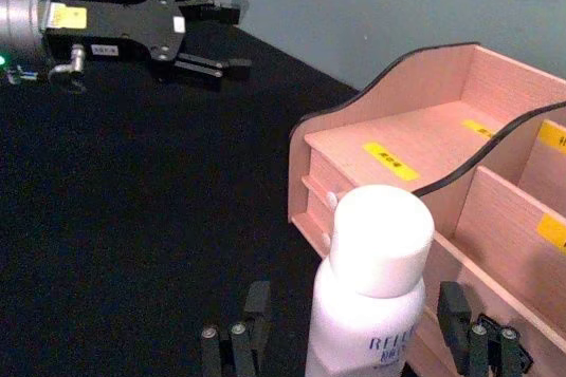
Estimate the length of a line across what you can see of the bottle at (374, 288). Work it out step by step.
True size ≈ 4.2 cm
Opposite edges: (314, 281), (424, 295)
Size in the image = √((424 - 314)² + (295 - 281)²) = 111 px
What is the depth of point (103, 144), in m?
0.42
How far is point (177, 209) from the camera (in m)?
0.35
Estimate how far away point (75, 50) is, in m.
0.31
